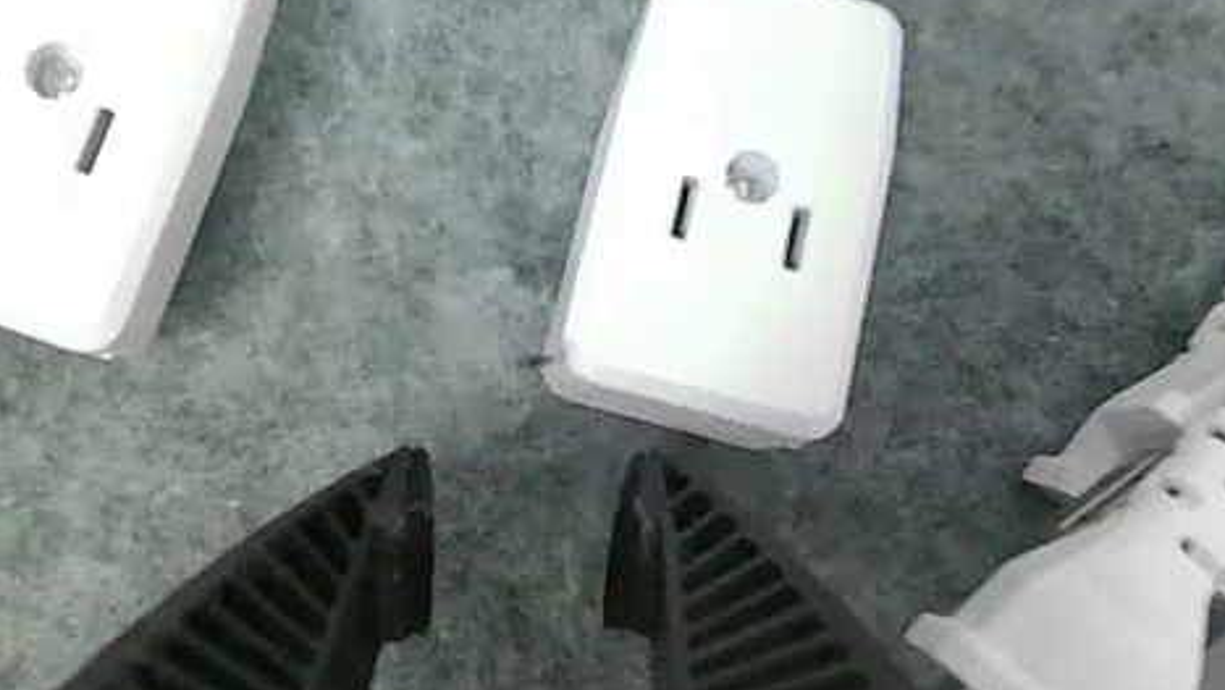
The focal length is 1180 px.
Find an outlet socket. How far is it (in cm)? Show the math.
Position in the image: (733, 198)
Opposite edges: (599, 139), (881, 212)
Size in the image = √((881 - 599)² + (212 - 139)²) = 291 px
True size ≈ 3.1 cm
Depth = focal length · true size / size in the image = 1180 · 3.1 / 291 = 12.6 cm
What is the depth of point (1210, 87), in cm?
15.7
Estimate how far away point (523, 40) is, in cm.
14.6
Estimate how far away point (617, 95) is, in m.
0.134
